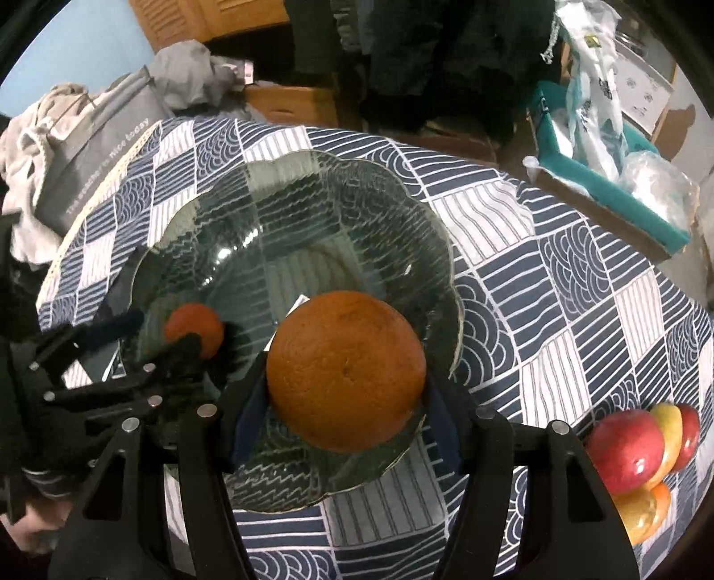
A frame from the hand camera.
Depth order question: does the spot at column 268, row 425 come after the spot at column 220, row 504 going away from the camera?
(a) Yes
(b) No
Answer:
(a) Yes
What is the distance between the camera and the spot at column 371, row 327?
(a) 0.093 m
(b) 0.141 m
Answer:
(a) 0.093 m
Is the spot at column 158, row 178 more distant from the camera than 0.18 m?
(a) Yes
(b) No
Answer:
(a) Yes
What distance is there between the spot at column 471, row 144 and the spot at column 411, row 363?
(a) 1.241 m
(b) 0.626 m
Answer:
(b) 0.626 m
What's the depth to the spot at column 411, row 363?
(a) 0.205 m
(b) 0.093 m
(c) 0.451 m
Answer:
(b) 0.093 m
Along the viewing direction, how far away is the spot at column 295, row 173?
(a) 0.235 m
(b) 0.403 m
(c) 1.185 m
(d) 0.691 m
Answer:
(a) 0.235 m
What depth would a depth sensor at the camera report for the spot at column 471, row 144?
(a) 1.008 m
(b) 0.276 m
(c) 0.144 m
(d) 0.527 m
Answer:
(d) 0.527 m
